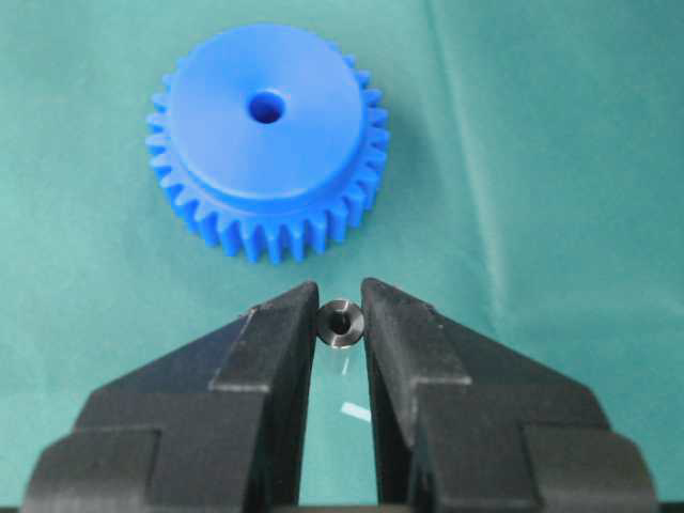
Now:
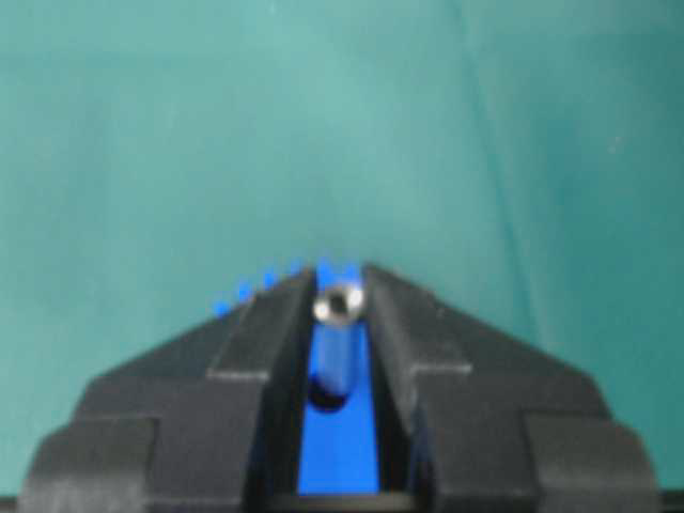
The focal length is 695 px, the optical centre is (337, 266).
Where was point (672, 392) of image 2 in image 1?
[529, 67]
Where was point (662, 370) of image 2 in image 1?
[522, 51]
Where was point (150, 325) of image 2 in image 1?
[95, 34]
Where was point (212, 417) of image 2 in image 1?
on the gripper
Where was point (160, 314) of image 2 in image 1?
[103, 25]
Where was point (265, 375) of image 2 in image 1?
on the gripper
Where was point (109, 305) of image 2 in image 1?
[59, 20]
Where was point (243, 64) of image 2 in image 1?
out of view
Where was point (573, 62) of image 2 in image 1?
out of view
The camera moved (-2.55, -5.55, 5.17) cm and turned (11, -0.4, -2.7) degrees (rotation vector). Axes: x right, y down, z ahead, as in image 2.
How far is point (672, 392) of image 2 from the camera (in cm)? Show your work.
In image 1: (529, 67)
Lens distortion: small
Without the rotation = (529, 67) rotated by (-11, 0.4, 2.7) degrees = (533, 214)
Disparity in y = 214 - 392 = -178 px
Pixels from centre = 214 - 266 = -52 px
Depth = (focal length × move down - pixels from centre × move ahead) / disparity = (695 × (-5.55) - (-52) × 5.17) / (-178) = (-3857.25 - (-268.84)) / (-178) = -3588.41 / (-178) = 20.2 cm
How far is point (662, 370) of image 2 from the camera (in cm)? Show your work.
In image 1: (522, 51)
Lens distortion: small
Without the rotation = (522, 51) rotated by (-11, 0.4, 2.7) degrees = (527, 199)
Disparity in y = 199 - 370 = -171 px
Pixels from centre = 199 - 266 = -67 px
Depth = (focal length × move down - pixels from centre × move ahead) / disparity = (695 × (-5.55) - (-67) × 5.17) / (-171) = (-3857.25 - (-346.39)) / (-171) = -3510.86 / (-171) = 20.5 cm
